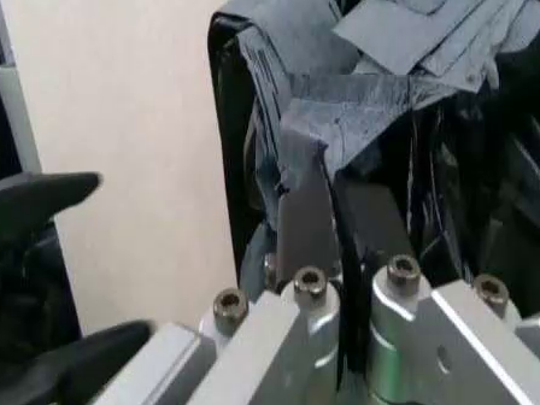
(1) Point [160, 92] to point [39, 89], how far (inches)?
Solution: Approximately 10.2 inches
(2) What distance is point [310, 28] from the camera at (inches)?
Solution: Approximately 8.1 inches
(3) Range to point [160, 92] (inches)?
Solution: Approximately 18.7 inches
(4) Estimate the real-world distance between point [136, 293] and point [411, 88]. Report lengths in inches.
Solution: Approximately 22.2 inches
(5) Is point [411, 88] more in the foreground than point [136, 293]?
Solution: Yes
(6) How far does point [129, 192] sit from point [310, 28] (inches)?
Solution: Approximately 16.5 inches
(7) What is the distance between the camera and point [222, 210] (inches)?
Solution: Approximately 18.8 inches
